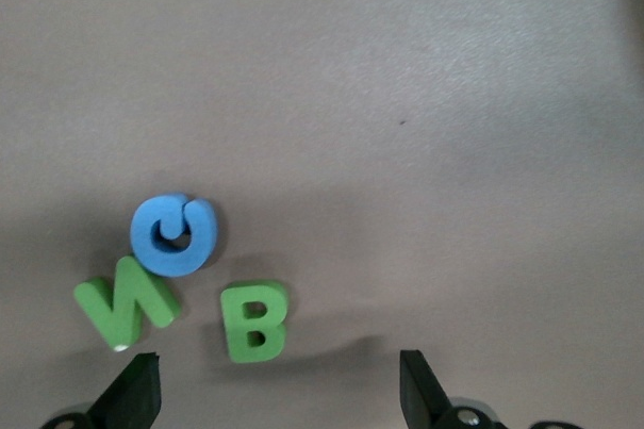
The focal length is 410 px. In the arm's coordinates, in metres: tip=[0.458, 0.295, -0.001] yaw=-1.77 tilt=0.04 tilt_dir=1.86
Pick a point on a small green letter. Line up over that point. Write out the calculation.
Small green letter: pixel (253, 306)
Going straight down, the gripper lands at: (279, 359)
Gap right in the picture ≈ -0.010 m
Gap up in the picture ≈ 0.020 m
Picture right, in the arm's axes = (cos(yaw), sin(yaw)) = (cos(-1.77), sin(-1.77)) = (-0.198, -0.980)
Picture up, in the arm's axes = (-sin(yaw), cos(yaw)) = (0.980, -0.198)
Move = gap right * picture right + gap up * picture up = -0.010 * (-0.198, -0.980) + 0.020 * (0.980, -0.198) = (0.022, 0.006) m
Target = tip + move = (0.458, 0.295) + (0.022, 0.006) = (0.480, 0.301) m
Length of the move = sqrt(0.022^2 + 0.006^2) = 0.023 m
Lined up before moving (within 0.02 m)? 0.023 >= 0.02, so no
